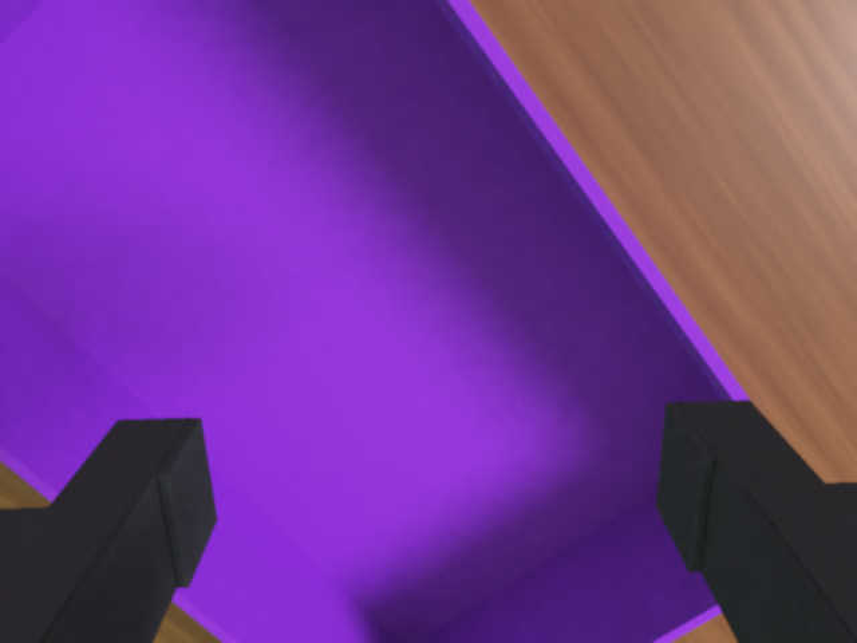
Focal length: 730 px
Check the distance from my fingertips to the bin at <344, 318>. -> 4.2 in
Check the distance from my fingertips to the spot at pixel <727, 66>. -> 5.9 in
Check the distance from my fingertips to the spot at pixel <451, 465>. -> 4.9 in
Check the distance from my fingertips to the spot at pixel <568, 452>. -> 5.2 in
